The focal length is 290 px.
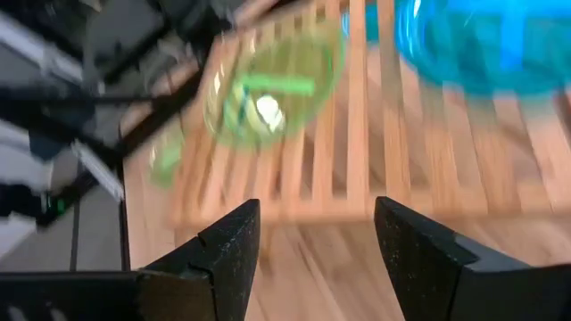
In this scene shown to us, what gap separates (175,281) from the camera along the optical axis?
0.146 ft

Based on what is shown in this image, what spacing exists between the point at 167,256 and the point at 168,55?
3.074 ft

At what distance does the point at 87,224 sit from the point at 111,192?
0.10 meters

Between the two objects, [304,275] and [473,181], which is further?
[304,275]

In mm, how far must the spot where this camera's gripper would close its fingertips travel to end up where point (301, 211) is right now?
107

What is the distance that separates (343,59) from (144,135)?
59.4 cm

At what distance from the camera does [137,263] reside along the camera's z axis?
52.0cm

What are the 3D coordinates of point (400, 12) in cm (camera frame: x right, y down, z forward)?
(8.7, -11.9, 23.0)

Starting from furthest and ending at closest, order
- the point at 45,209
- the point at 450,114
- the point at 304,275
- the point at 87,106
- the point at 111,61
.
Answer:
the point at 111,61, the point at 45,209, the point at 87,106, the point at 304,275, the point at 450,114

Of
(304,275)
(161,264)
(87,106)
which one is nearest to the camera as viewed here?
(161,264)

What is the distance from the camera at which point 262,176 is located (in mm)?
249

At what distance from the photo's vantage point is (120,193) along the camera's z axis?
653 millimetres

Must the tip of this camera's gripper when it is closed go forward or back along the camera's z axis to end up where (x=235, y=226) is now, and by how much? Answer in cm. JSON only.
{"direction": "back", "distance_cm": 2.9}

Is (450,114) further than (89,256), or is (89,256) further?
(89,256)

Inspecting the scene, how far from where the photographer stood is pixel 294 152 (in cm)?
24.4

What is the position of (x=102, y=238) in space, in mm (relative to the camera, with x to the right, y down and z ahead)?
(-404, 165, 611)

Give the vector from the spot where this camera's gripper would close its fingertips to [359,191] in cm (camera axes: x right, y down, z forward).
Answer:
(3.6, 0.2, 9.1)

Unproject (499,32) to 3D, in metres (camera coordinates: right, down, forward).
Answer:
(0.145, -0.090, 0.201)

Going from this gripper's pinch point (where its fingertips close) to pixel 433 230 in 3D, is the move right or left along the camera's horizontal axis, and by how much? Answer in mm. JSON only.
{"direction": "right", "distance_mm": 27}

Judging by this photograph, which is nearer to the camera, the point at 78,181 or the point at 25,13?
the point at 78,181

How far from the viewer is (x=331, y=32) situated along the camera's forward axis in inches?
11.52

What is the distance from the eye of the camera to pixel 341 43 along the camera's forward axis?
0.28 meters

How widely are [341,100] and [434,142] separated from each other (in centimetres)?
8.6

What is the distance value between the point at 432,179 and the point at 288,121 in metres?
0.13

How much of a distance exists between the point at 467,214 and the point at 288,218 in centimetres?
11.7

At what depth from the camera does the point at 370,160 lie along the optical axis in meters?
0.21

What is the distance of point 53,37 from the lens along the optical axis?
117.06 inches
